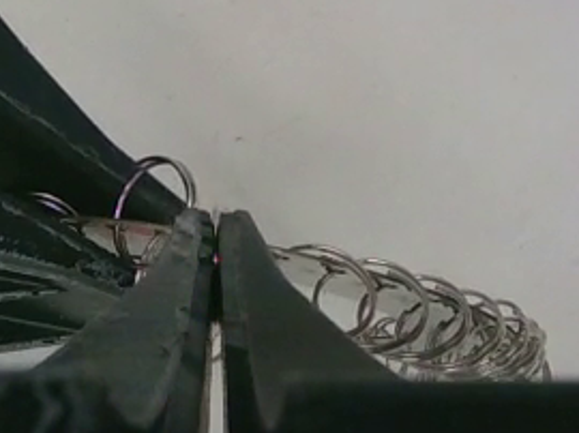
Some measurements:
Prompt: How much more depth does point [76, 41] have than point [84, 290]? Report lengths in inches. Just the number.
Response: 9.3

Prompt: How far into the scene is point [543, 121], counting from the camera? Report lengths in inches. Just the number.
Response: 15.1

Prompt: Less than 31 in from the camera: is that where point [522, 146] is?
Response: yes

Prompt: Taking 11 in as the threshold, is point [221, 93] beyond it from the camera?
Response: yes

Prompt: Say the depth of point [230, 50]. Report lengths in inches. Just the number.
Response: 15.7

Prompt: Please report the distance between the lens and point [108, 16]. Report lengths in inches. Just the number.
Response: 16.0

